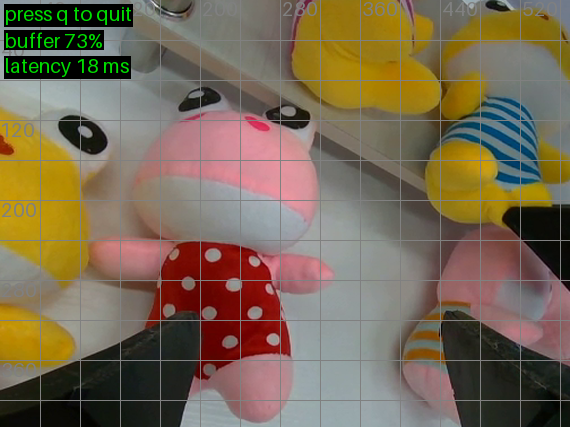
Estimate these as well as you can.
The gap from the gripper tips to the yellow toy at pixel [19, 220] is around 13.2 cm.
